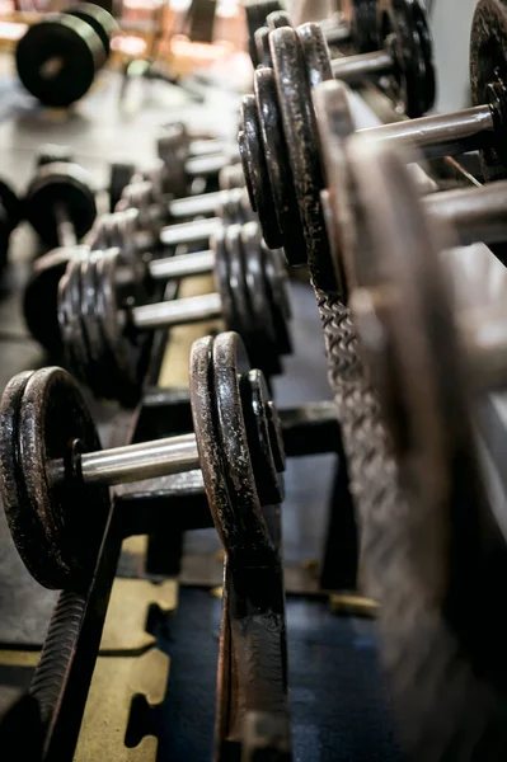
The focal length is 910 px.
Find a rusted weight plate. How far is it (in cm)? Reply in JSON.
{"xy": [305, 133], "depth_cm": 74.6}
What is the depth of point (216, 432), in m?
0.747
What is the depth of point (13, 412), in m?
0.794
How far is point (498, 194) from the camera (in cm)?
64.1
